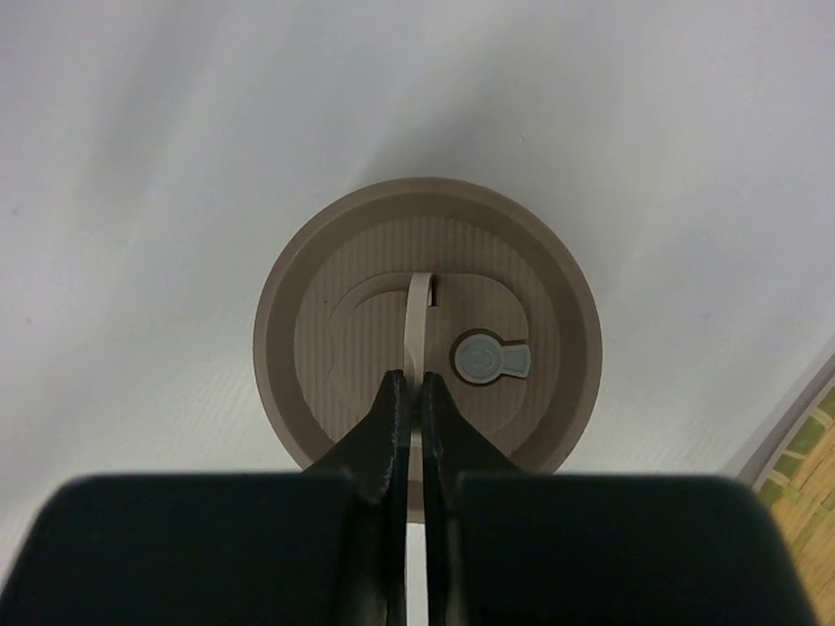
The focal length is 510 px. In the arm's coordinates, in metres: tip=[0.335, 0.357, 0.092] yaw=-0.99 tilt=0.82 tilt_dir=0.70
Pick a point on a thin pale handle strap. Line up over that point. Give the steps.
Thin pale handle strap: at (418, 313)
Going straight down, the gripper lands at: (442, 352)
Error right in the image ≈ 0.002 m
Error up in the image ≈ 0.021 m
Image right, in the arm's axes = (cos(yaw), sin(yaw)) = (cos(-0.99), sin(-0.99)) = (0.549, -0.836)
Image up, in the arm's axes = (-sin(yaw), cos(yaw)) = (0.836, 0.549)
Move = error right * image right + error up * image up = 0.002 * (0.549, -0.836) + 0.021 * (0.836, 0.549) = (0.019, 0.010) m
Target = tip + move = (0.335, 0.357) + (0.019, 0.010) = (0.354, 0.367) m
Length of the move = sqrt(0.019^2 + 0.010^2) = 0.021 m
Lined up already (within 0.02 m)? 0.021 >= 0.02, so no
